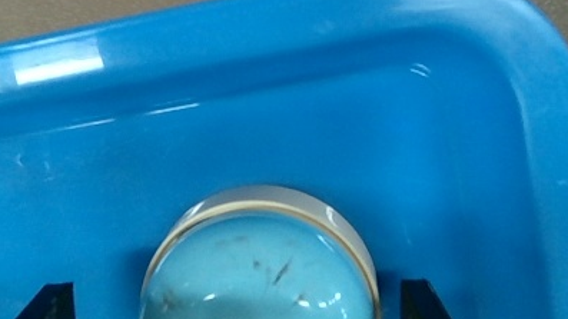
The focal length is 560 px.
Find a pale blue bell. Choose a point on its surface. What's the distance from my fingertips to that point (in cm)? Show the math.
Where the fingertips would meet: at (237, 291), depth ≈ 16.4 cm
Pale blue bell: at (259, 313), depth ≈ 12.0 cm
Forward = object depth − fingertip depth = 12.0 − 16.4 = -4.4 cm
Right of the fingertips ≈ 0.8 cm
Down from the fingertips ≈ -1.1 cm
Distance = √(forward² + right² + down²) = √((-4.4)² + 0.8² + (-1.1)²) = 4.6 cm
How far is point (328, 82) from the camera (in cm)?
15.0
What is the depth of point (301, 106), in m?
0.152
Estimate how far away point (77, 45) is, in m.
0.126
